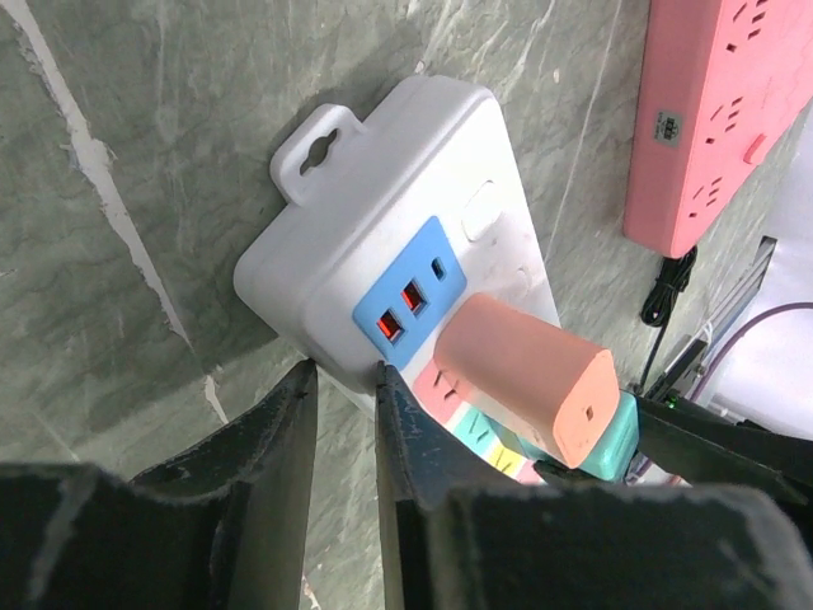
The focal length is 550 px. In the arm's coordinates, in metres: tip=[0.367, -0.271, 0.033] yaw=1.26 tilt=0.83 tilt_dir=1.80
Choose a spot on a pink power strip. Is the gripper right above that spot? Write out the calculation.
Pink power strip: at (741, 57)
Spot straight below the gripper: (345, 372)
Error right in the picture: about 0.207 m
Error up in the picture: about 0.071 m
Picture right, in the arm's axes = (cos(yaw), sin(yaw)) = (cos(1.26), sin(1.26)) = (0.306, 0.952)
Picture up, in the arm's axes = (-sin(yaw), cos(yaw)) = (-0.952, 0.306)
Move = error right * picture right + error up * picture up = 0.207 * (0.306, 0.952) + 0.071 * (-0.952, 0.306) = (-0.004, 0.219) m
Target = tip + move = (0.367, -0.271) + (-0.004, 0.219) = (0.363, -0.052) m
Length of the move = sqrt((-0.004)^2 + 0.219^2) = 0.219 m
Lined up (within 0.02 m)? 0.219 >= 0.02, so no
